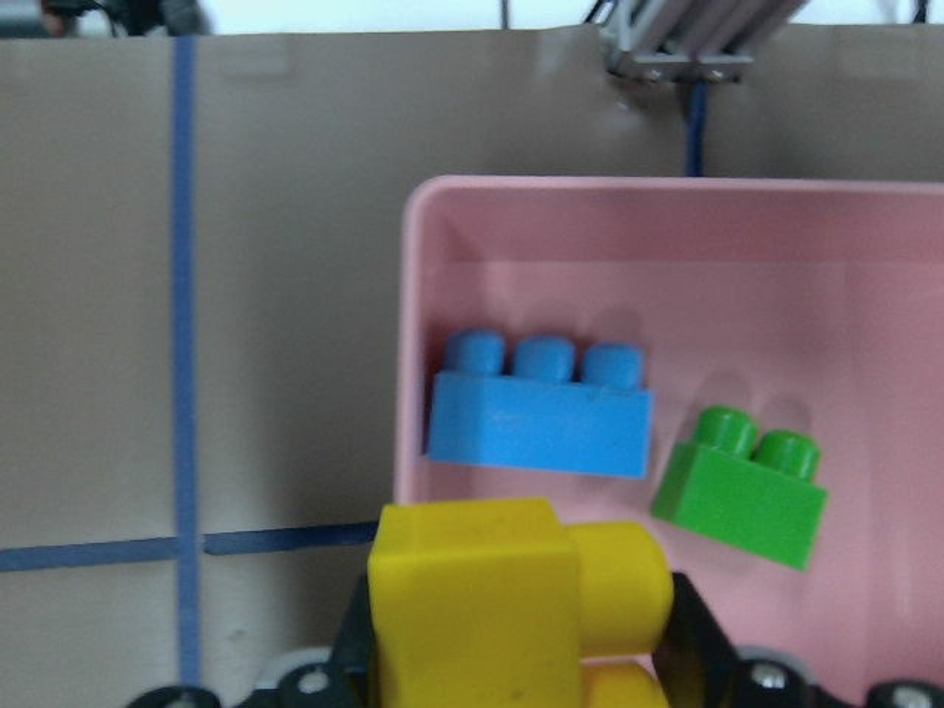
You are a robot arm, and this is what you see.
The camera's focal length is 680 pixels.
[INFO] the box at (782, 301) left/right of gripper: right
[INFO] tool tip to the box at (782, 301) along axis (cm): 18.9
